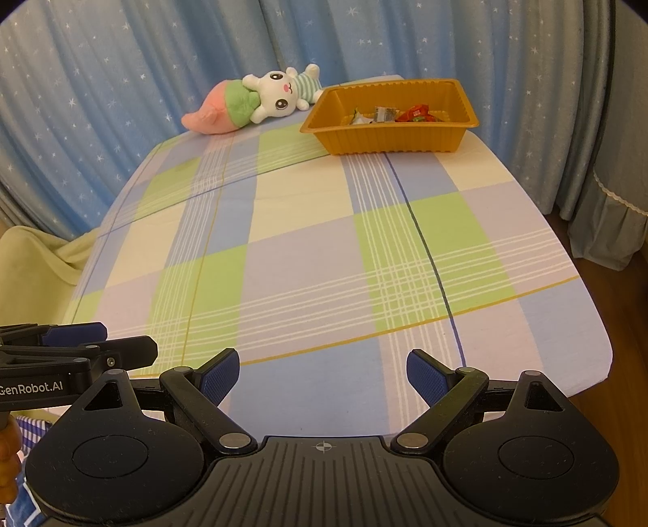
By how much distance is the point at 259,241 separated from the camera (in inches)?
15.97

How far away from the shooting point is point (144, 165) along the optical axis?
0.75m

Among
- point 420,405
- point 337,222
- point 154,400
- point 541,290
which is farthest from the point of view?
point 337,222

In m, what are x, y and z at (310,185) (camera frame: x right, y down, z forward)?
(-0.020, -0.148, 0.457)

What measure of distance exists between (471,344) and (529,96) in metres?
1.22

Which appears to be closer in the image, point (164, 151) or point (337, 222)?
point (337, 222)

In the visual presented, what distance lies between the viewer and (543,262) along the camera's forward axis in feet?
0.90

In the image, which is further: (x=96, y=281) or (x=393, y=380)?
(x=96, y=281)

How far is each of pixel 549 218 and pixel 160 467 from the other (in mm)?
1703

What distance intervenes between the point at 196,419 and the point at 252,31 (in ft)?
2.99

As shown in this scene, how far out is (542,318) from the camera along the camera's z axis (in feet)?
0.80

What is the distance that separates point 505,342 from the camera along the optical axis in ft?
0.80

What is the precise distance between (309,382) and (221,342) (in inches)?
4.55

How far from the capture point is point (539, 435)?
0.162ft

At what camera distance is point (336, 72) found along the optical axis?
2.611 feet

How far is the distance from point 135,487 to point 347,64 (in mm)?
993

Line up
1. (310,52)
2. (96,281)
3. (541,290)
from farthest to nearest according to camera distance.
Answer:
(310,52) > (96,281) > (541,290)

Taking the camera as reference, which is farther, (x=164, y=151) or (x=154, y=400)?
(x=164, y=151)

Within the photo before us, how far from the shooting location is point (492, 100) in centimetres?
77.2

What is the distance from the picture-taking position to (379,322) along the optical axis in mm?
292

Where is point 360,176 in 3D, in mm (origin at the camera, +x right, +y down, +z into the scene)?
(57, -159, 441)

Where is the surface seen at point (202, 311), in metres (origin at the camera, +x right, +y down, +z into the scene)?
(-0.150, 0.038, 0.356)

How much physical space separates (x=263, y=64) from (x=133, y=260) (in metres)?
0.65
